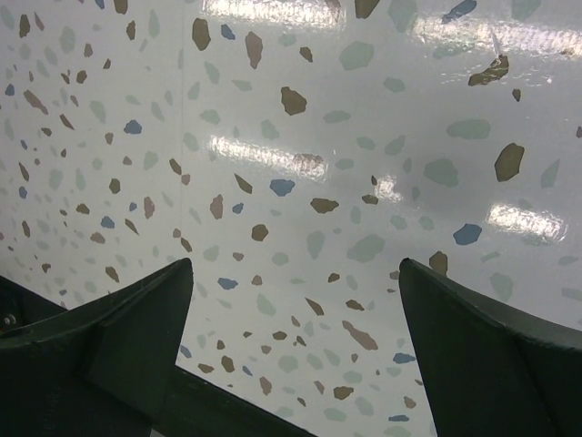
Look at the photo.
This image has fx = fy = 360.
**Tell me the distance from the viewpoint to the spot at (174, 169).**
0.280 m.

**Distance from camera to the spot at (386, 370): does it exceed 0.54 m?**
No.

**Depth of the spot at (331, 198) from the viewer?**
0.236 m.

